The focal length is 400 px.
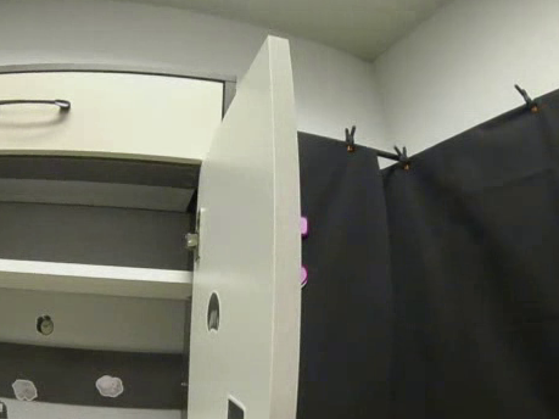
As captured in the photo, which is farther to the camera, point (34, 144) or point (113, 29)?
point (113, 29)

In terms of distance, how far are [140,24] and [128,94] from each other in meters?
2.13

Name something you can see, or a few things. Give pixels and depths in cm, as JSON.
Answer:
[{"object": "black handle", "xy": [29, 102], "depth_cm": 44.8}, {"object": "shoe cabinet", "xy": [42, 239], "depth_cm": 63.6}]

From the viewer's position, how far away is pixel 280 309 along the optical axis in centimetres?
19.1

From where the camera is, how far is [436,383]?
38.08 inches

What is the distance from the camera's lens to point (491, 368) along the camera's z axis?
83.2 centimetres

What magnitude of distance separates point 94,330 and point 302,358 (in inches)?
23.75

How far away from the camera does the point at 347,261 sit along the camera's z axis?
1.19 m

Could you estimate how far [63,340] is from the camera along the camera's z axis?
58.4cm

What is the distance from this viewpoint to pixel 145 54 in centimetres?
207.7

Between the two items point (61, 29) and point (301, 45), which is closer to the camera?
point (61, 29)

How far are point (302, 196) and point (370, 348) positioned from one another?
0.57m

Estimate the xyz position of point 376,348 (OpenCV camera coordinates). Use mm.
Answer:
(315, 469, 1106)

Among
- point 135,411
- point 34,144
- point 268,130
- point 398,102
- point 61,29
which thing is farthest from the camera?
point 398,102

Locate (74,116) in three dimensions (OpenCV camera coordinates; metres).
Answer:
(-0.268, -0.158, 0.469)

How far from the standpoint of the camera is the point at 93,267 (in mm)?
399

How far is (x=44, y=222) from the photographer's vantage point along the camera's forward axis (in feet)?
2.13

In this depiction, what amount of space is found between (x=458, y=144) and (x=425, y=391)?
88.8 centimetres
